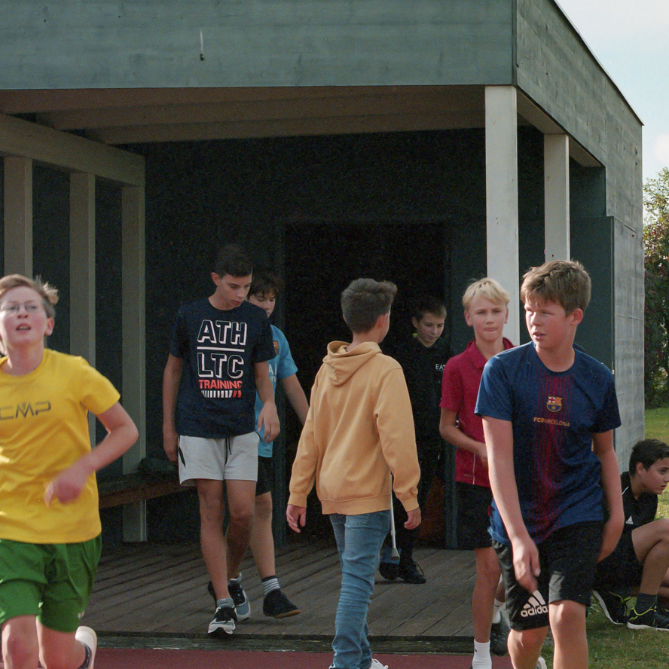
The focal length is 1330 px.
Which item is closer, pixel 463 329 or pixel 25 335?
pixel 25 335

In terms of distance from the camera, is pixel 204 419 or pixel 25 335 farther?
pixel 204 419

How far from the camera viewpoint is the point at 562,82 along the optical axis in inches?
330

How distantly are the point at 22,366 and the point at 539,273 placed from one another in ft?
5.64

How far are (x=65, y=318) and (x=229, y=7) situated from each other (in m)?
3.48

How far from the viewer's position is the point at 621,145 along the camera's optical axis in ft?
37.6

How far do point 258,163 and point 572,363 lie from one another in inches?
245

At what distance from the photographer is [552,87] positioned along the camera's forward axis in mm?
8034

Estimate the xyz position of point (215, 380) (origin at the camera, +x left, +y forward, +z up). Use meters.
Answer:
(0.60, 6.75, -0.23)

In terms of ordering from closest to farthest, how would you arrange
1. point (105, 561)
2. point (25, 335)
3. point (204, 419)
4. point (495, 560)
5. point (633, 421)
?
point (25, 335)
point (495, 560)
point (204, 419)
point (105, 561)
point (633, 421)

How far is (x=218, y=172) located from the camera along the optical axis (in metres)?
10.4

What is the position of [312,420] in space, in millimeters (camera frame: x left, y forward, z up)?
(92, 5514, -358)

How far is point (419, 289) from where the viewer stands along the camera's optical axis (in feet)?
40.7

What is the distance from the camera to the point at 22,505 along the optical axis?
167 inches

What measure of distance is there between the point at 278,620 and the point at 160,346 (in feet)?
12.8

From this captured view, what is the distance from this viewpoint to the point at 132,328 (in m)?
10.4

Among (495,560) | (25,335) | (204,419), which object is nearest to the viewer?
(25,335)

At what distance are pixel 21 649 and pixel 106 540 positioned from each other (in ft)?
19.9

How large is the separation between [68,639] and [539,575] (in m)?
1.58

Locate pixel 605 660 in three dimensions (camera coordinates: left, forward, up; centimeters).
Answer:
(-128, 626, -153)

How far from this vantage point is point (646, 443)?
7.05 metres

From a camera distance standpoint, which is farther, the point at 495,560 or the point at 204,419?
the point at 204,419

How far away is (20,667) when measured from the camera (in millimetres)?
4118
